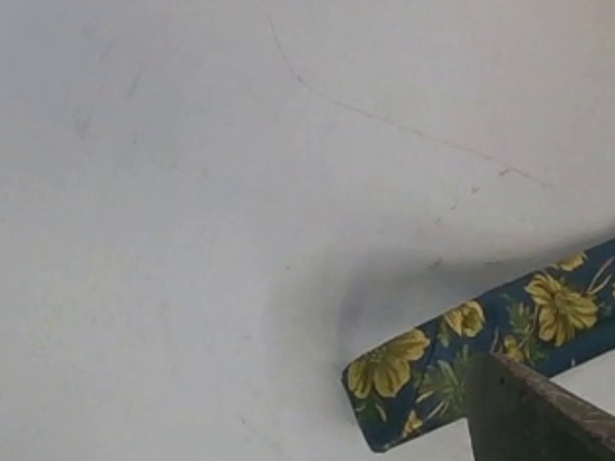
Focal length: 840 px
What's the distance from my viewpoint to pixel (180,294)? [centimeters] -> about 36.3 cm
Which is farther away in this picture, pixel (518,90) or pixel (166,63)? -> pixel (518,90)
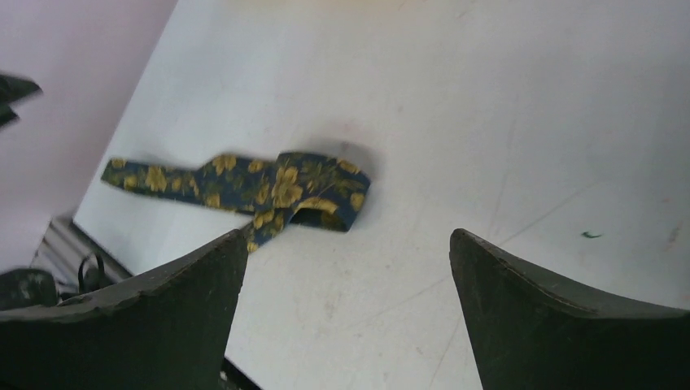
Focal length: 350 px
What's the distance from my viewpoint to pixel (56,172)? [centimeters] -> about 65.3 cm
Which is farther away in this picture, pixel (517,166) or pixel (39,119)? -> pixel (39,119)
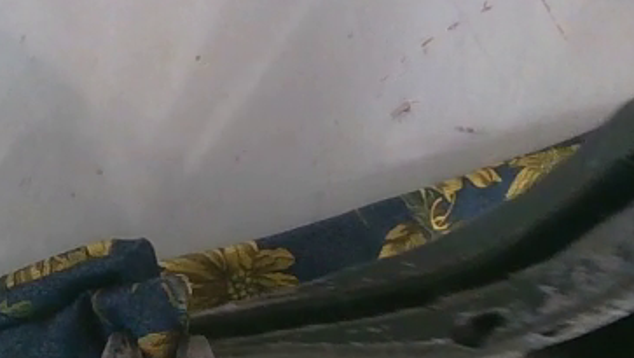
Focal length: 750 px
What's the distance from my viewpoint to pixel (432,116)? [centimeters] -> about 24.6 cm
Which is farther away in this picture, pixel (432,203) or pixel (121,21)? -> pixel (432,203)
